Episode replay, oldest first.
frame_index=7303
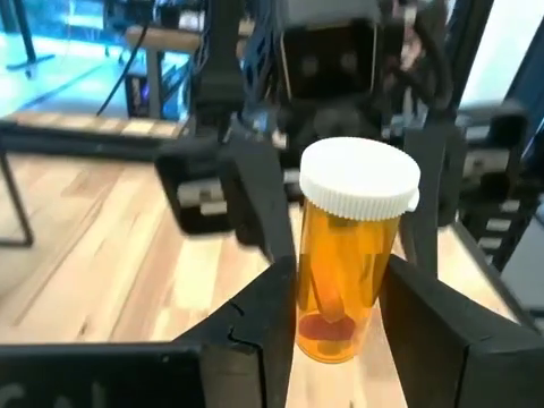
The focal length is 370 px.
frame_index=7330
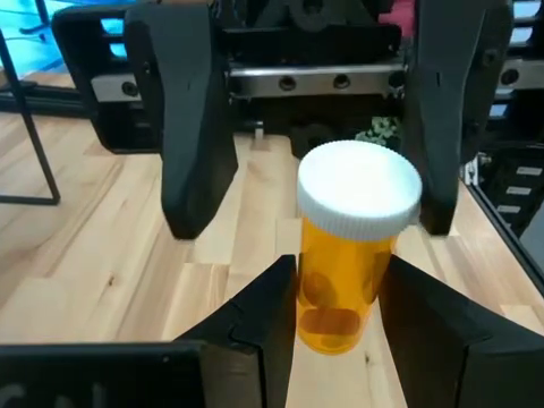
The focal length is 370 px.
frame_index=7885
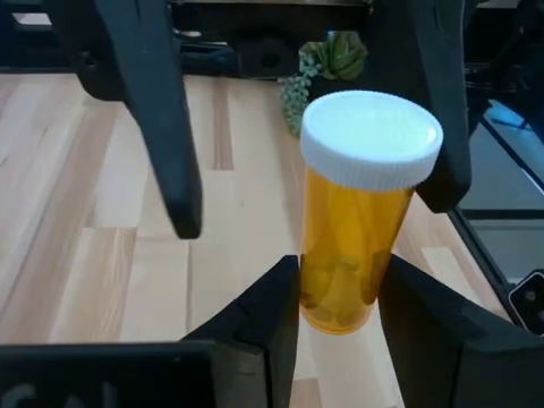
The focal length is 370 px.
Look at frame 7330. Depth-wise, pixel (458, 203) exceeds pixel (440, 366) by 42 cm.
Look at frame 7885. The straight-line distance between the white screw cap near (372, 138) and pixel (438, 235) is 35 cm.
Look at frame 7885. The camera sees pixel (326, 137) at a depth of 6 cm.
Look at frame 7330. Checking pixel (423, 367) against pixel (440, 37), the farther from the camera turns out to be pixel (440, 37).
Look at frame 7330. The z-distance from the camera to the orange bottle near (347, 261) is 8 cm.
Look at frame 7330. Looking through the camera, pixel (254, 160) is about 54 cm away.
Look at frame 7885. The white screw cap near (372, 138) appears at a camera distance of 6 cm.
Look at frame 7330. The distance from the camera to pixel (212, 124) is 10 cm.
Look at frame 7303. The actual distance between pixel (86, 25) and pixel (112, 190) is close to 372 cm.
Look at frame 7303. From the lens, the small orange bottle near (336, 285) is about 9 cm away.
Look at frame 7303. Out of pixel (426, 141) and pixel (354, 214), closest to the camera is pixel (354, 214).
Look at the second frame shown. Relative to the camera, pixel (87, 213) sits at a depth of 42 cm.
